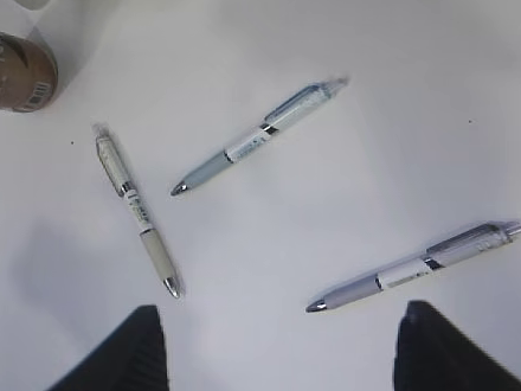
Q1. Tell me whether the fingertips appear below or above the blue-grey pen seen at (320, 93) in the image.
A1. Below

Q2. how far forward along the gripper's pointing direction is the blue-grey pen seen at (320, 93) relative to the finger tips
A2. 283 millimeters

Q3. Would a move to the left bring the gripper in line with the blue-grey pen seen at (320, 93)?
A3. No

